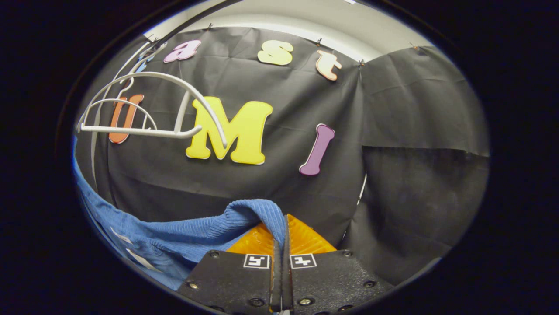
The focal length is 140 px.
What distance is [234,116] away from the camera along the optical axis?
53.5 centimetres

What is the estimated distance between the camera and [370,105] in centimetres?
69.7

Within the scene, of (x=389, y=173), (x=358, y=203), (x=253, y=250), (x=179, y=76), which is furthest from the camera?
(x=358, y=203)

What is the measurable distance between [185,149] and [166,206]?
13.69 inches

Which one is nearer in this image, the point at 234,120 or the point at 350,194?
the point at 234,120

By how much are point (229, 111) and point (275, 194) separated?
0.477m

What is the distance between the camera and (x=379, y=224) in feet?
1.981

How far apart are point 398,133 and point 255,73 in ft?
2.517

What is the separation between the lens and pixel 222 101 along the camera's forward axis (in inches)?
19.81

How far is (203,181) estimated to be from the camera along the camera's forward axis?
56.0cm

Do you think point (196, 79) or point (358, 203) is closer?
point (196, 79)

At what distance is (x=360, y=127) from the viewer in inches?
29.79

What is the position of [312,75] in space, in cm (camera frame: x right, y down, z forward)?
(16.5, -51.5, 60.9)

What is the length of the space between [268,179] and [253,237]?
54.0cm

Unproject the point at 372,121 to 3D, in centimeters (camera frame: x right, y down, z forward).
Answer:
(55.2, -26.8, 69.0)

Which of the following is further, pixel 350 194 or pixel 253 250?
pixel 350 194

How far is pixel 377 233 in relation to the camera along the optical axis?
0.582 meters

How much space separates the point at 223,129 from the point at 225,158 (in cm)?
14.1

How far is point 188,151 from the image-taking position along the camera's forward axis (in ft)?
1.664

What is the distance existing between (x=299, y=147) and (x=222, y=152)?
0.347m

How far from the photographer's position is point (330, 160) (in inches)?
27.69

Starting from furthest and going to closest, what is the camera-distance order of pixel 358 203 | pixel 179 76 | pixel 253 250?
1. pixel 358 203
2. pixel 179 76
3. pixel 253 250

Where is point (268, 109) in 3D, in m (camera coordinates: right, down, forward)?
(-0.056, -0.253, 0.572)
